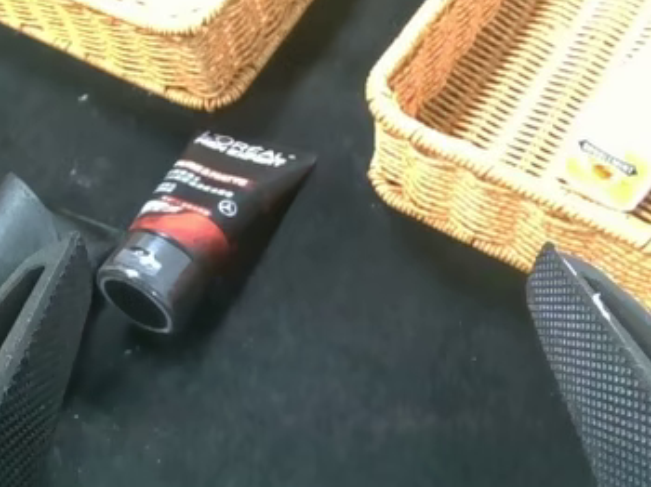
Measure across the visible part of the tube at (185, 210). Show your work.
Real size ~ 5.2 cm
Opposite edges: (157, 189), (237, 249)
Apparent size = sqrt((237 - 157)**2 + (249 - 189)**2) = 100 px
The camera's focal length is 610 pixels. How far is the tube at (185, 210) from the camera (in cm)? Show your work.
Distance from the camera = focal length * real size / apparent size = 610 * 5.2 / 100 = 31.7 cm
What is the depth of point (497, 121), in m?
0.326
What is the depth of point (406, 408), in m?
0.278
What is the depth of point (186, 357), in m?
0.307
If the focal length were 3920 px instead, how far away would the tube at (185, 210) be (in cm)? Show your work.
Distance from the camera = focal length * real size / apparent size = 3920 * 5.2 / 100 = 203.8 cm
